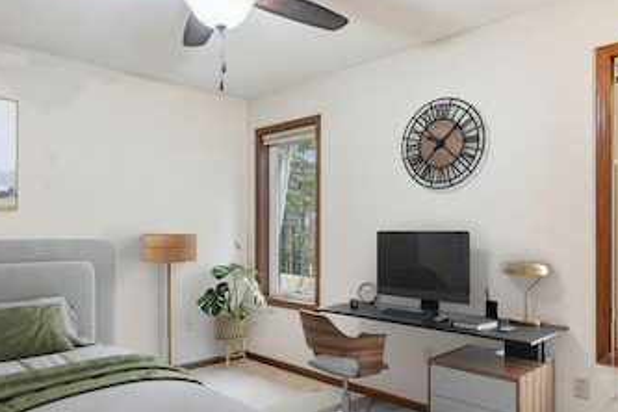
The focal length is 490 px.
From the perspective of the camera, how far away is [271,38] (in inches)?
142

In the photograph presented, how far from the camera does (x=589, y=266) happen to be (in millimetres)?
2953

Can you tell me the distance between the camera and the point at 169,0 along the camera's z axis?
3.01 m

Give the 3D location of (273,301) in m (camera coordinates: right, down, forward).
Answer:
(-0.37, 0.98, 4.92)

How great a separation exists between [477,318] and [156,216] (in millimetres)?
2938

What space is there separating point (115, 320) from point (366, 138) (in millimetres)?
2647

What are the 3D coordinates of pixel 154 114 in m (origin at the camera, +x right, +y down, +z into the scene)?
(-1.45, -0.85, 4.58)

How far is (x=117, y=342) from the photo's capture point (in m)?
4.16

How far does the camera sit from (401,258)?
370cm

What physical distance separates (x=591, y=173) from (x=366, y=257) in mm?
1773

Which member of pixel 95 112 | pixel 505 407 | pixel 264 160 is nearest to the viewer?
pixel 505 407

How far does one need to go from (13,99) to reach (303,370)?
3.36 metres

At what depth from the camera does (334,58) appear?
409 cm

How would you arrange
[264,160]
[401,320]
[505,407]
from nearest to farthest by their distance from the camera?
[505,407], [401,320], [264,160]

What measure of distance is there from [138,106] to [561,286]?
3676mm

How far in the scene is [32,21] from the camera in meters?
3.28

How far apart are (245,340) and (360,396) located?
1.60 metres

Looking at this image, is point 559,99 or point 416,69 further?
point 416,69

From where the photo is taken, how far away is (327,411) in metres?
3.66

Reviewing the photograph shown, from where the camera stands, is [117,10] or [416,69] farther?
[416,69]

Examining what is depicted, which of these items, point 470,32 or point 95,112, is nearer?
point 470,32

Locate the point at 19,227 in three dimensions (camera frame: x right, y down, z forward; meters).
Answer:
(-2.26, 0.17, 3.71)

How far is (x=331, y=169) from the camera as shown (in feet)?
14.6
